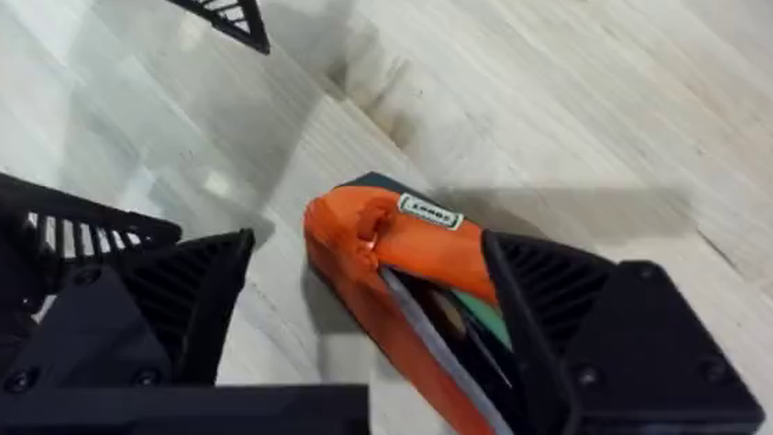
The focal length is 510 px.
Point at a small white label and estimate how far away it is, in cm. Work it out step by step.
Position in the image: (416, 207)
Endpoints: (399, 201), (461, 223)
Size in the image = √((461 - 399)² + (223 - 201)²) = 66 px
True size ≈ 3.7 cm
Distance from the camera = focal length × true size / size in the image = 510 × 3.7 / 66 = 28.6 cm
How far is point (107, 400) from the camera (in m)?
0.10
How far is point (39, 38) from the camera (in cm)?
39.5
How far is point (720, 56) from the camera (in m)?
0.30
